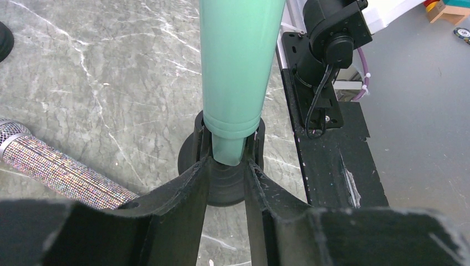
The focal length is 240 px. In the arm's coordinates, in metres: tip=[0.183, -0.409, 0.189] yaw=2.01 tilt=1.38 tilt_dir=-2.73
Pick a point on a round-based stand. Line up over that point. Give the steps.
Round-based stand: at (225, 190)
Going straight down, the gripper lands at: (223, 166)
Offset right in the picture ≈ 0.013 m
Offset up in the picture ≈ 0.024 m, ignoring height (the point only appears below the landing spot because of the viewpoint)
Picture right, in the arm's axes = (cos(yaw), sin(yaw)) = (cos(2.01), sin(2.01)) = (-0.425, 0.905)
Picture up, in the arm's axes = (-sin(yaw), cos(yaw)) = (-0.905, -0.425)
Move = offset right × picture right + offset up × picture up = 0.013 × (-0.425, 0.905) + 0.024 × (-0.905, -0.425) = (-0.027, 0.002) m
Target = tip + move = (0.183, -0.409) + (-0.027, 0.002) = (0.156, -0.407) m
Length of the move = √((-0.027)² + 0.002²) = 0.027 m
Already lined up (within 0.02 m)? 0.027 ≥ 0.02, so no
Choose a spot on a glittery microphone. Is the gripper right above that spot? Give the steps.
Glittery microphone: at (26, 153)
Going straight down, the gripper lands at: (223, 166)
Offset right in the picture ≈ -0.208 m
Offset up in the picture ≈ 0.046 m
Picture right, in the arm's axes = (cos(yaw), sin(yaw)) = (cos(2.01), sin(2.01)) = (-0.425, 0.905)
Picture up, in the arm's axes = (-sin(yaw), cos(yaw)) = (-0.905, -0.425)
Move = offset right × picture right + offset up × picture up = -0.208 × (-0.425, 0.905) + 0.046 × (-0.905, -0.425) = (0.047, -0.208) m
Target = tip + move = (0.183, -0.409) + (0.047, -0.208) = (0.230, -0.617) m
Length of the move = √(0.047² + (-0.208)²) = 0.213 m
Lined up (within 0.02 m)? 0.213 ≥ 0.02, so no
